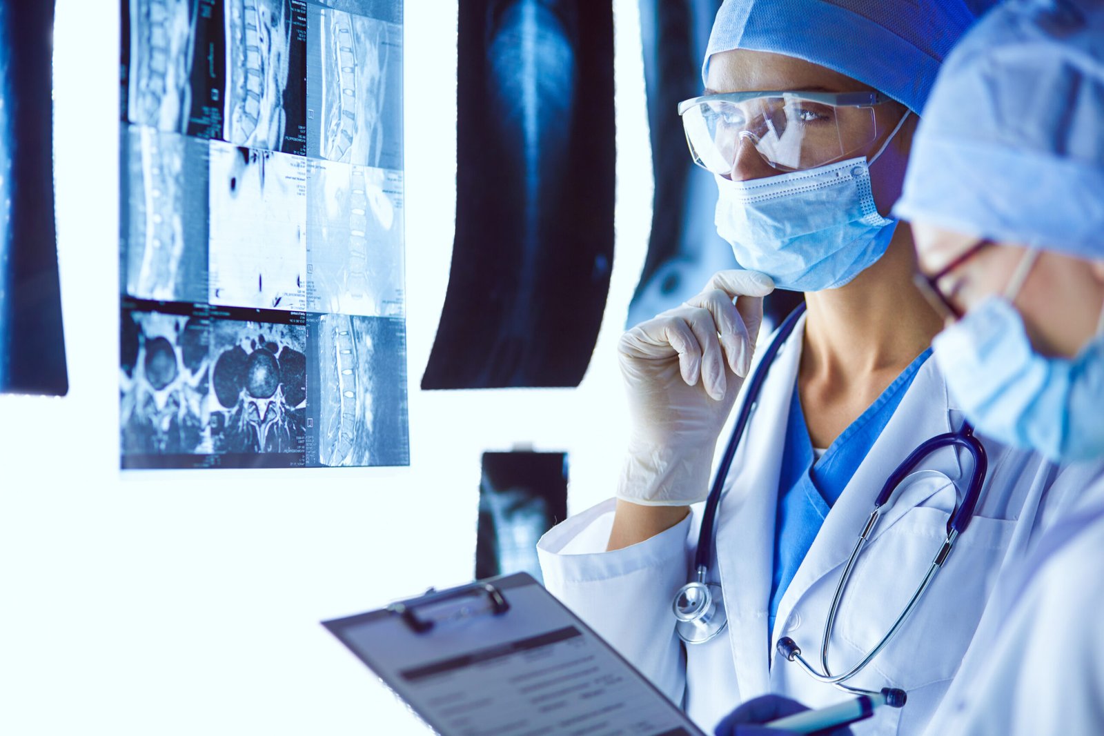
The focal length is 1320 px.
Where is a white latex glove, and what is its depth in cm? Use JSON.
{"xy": [686, 388], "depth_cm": 118.9}
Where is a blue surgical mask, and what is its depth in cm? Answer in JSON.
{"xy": [807, 223], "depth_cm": 109.2}
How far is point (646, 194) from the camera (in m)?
1.37
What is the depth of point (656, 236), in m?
1.37
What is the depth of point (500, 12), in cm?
122.4
